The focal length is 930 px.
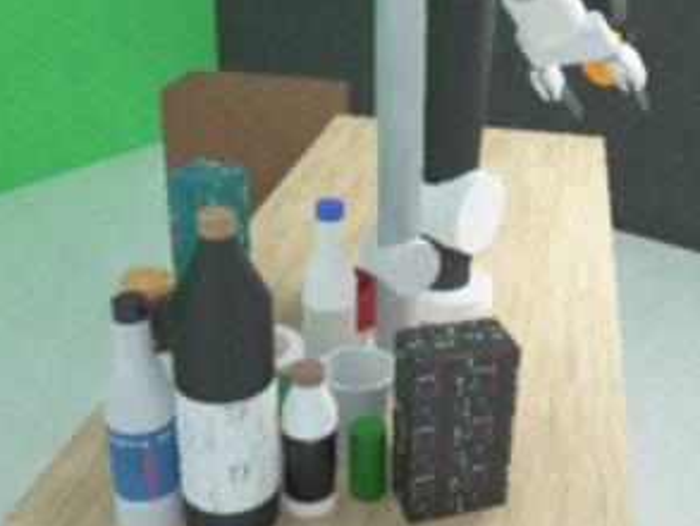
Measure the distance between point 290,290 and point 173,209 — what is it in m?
0.23

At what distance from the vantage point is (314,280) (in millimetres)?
1015

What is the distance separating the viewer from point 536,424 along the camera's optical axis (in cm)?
102.5

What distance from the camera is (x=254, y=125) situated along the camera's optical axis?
88.50 inches

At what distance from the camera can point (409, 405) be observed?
835 millimetres

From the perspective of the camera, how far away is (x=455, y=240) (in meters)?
1.17

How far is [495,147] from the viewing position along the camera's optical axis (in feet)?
6.18

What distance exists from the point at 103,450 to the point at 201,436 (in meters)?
0.23

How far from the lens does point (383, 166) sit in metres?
0.98

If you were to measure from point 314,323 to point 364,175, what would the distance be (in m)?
0.73

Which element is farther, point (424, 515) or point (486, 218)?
point (486, 218)

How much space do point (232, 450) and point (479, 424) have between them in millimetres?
223

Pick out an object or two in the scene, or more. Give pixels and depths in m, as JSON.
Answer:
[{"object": "bottle", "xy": [328, 285], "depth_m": 1.010}, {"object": "cylinder", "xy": [369, 457], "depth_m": 0.888}]

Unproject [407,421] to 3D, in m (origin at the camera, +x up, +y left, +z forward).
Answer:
(-0.145, -0.053, 0.848)

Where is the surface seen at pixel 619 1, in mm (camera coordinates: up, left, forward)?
(386, -397, 1328)

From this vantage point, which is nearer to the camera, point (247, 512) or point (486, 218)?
point (247, 512)

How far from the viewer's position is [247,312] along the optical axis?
767mm

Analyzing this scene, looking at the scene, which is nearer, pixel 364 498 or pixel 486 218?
pixel 364 498
